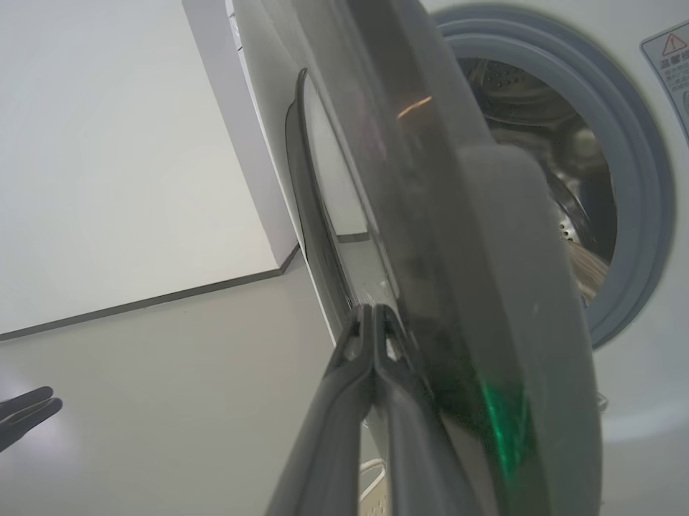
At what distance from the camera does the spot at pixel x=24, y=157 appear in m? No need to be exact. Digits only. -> 1.8
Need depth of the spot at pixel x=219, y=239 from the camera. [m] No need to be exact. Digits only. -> 1.9
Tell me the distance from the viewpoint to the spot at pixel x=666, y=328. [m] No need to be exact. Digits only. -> 0.2
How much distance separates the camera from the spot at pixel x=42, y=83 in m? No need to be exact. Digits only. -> 1.7
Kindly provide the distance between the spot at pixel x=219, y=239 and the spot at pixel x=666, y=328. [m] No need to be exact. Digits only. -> 1.9
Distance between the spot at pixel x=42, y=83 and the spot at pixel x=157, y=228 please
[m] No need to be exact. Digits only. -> 0.8
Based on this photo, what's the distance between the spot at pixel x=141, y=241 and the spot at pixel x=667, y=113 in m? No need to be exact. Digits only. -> 2.2
